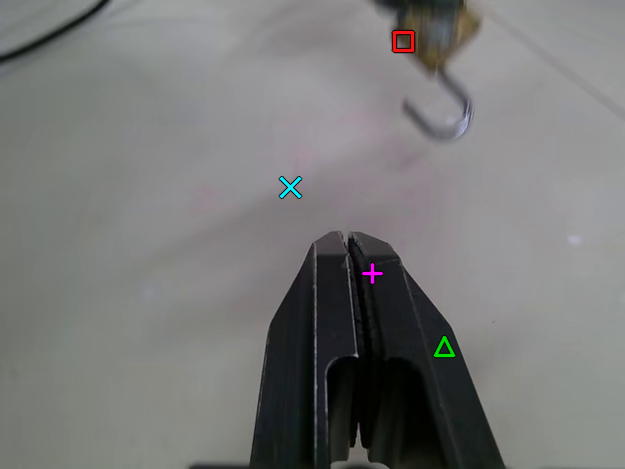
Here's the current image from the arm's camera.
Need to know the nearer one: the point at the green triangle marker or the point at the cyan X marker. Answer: The point at the green triangle marker
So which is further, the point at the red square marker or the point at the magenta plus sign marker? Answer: The point at the red square marker
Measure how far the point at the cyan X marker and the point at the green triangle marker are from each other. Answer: Roughly 14.4 centimetres
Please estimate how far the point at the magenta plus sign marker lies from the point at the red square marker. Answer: Roughly 13.6 centimetres
